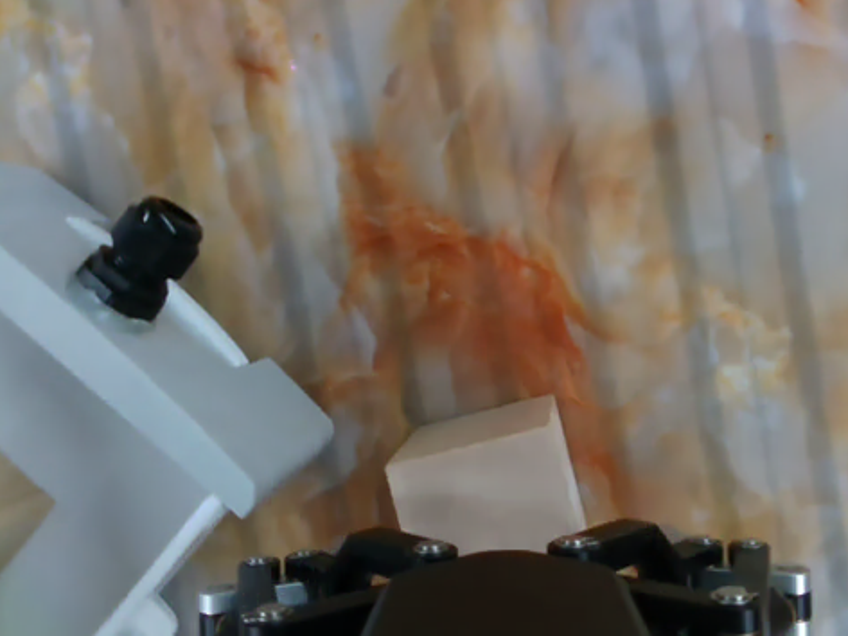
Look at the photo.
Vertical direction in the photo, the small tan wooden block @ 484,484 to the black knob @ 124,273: up.
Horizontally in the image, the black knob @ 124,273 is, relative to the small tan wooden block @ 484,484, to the left.
